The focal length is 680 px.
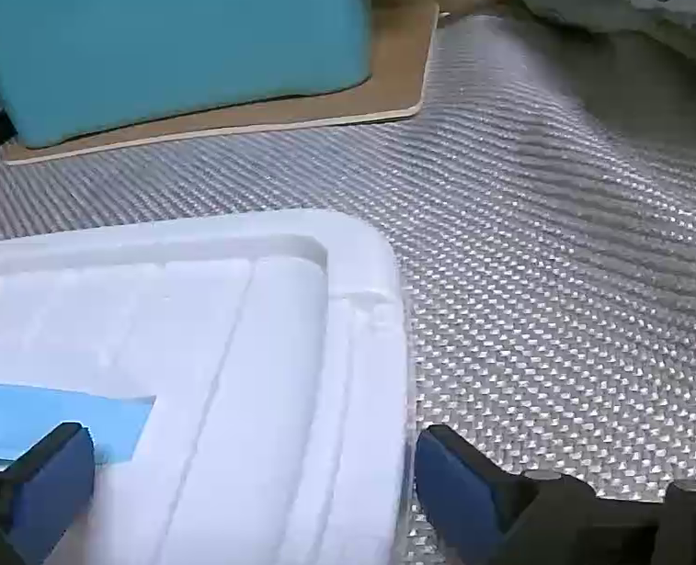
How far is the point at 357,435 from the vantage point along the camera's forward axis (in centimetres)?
15.4

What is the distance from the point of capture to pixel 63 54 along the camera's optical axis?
0.338 meters

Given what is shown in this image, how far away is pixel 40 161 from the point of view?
375 millimetres

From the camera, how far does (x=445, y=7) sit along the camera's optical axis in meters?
0.450

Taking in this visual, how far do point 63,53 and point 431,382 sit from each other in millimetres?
282

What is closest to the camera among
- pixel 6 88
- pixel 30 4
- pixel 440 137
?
pixel 440 137

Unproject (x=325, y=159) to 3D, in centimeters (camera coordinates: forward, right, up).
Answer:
(29.9, -0.9, 5.4)

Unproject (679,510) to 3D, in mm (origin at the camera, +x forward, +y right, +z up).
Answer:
(83, 46, -31)

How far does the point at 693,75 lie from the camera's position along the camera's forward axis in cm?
27.0

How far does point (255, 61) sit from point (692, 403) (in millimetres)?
272

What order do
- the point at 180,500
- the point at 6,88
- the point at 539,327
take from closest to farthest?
the point at 180,500
the point at 539,327
the point at 6,88

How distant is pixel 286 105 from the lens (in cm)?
35.2

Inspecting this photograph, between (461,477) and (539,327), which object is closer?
(461,477)

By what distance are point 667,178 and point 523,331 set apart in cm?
9.4

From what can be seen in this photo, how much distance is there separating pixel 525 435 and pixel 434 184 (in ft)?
0.423

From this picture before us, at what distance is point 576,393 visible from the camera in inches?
6.47

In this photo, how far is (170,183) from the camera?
0.307m

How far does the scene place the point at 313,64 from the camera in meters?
0.342

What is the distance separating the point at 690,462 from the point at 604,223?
93mm

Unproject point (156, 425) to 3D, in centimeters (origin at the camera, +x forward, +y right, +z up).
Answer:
(16.9, -4.9, -3.7)

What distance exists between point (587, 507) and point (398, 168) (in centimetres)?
20.7

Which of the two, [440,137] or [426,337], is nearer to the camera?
[426,337]
